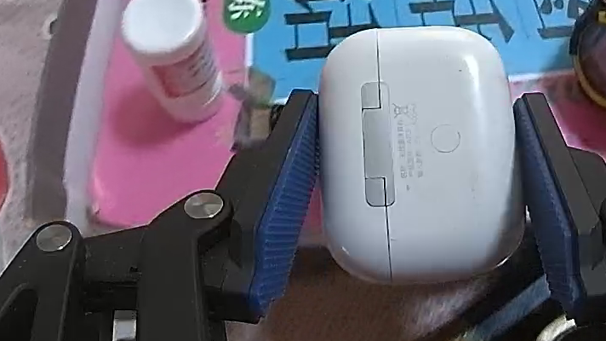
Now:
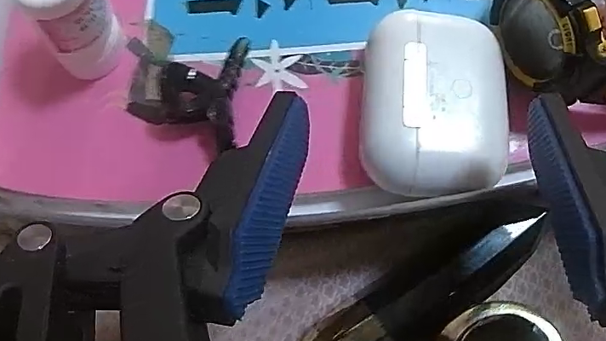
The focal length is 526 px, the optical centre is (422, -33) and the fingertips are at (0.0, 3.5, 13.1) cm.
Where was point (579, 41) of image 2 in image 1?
out of view
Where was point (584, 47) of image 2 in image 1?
out of view
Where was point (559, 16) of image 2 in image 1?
out of view
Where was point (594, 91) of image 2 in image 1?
out of view
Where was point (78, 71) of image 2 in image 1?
[182, 114]
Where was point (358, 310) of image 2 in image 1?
[459, 324]
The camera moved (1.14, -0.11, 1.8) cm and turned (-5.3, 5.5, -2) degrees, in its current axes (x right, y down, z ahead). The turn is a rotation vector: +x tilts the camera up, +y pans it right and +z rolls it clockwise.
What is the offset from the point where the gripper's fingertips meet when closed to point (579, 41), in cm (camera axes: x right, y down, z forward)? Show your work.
Match in image 1: out of view, so can't triangulate
Depth ≈ 15.1 cm
Right of the camera ≈ 4.7 cm
Down from the camera ≈ 2.2 cm
Offset = (right, down, depth) − fingertips = (4.7, 2.2, 15.1) − (0.0, 3.5, 13.1) = (4.7, -1.3, 2.0) cm
Would closing now pinch that exact spot? no
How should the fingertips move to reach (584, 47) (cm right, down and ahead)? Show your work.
Match in image 1: out of view, so can't triangulate
Depth ≈ 15.0 cm
Right of the camera ≈ 4.8 cm
Down from the camera ≈ 2.4 cm
Offset = (right, down, depth) − fingertips = (4.8, 2.4, 15.0) − (0.0, 3.5, 13.1) = (4.8, -1.1, 1.9) cm
Would closing now pinch that exact spot? no
